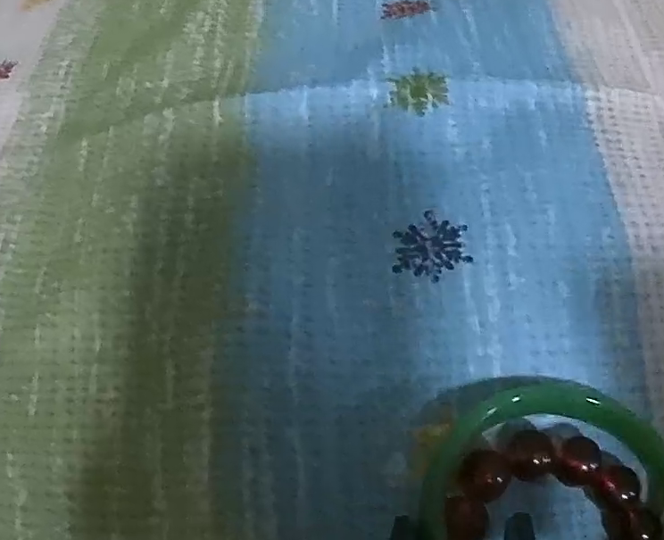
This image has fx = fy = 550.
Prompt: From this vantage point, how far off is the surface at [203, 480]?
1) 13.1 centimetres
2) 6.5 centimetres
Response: 1

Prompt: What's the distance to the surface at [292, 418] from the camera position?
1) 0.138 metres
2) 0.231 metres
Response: 1

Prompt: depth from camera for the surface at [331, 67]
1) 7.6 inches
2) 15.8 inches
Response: 1

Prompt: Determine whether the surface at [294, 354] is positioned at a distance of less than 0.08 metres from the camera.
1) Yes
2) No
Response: 2

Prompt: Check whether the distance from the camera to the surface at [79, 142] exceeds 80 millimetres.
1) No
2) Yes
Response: 2

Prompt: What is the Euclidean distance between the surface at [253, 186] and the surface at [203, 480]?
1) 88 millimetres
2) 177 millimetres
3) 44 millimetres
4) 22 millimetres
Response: 1

